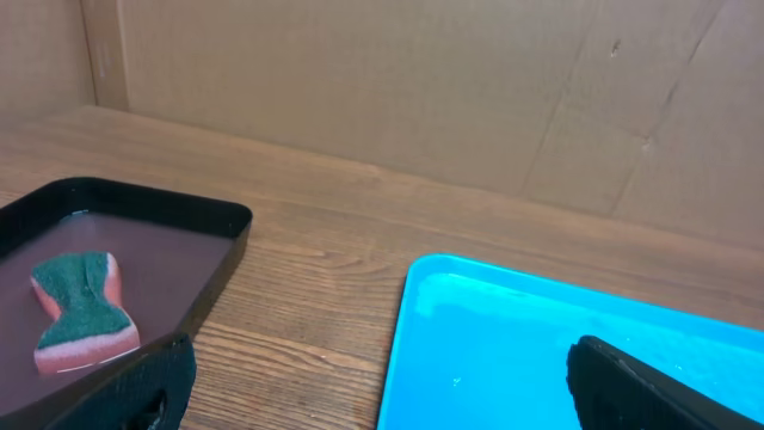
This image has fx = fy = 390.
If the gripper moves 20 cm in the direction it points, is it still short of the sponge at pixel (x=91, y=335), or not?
no

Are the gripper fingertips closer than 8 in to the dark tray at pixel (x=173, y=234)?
no

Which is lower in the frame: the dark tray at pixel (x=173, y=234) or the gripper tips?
the gripper tips

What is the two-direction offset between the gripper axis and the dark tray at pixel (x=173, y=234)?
left by 20.4 cm / down by 10.9 cm

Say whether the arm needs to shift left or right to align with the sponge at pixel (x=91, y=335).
left

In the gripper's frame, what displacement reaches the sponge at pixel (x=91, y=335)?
left by 18.3 cm / down by 10.1 cm / forward by 11.2 cm

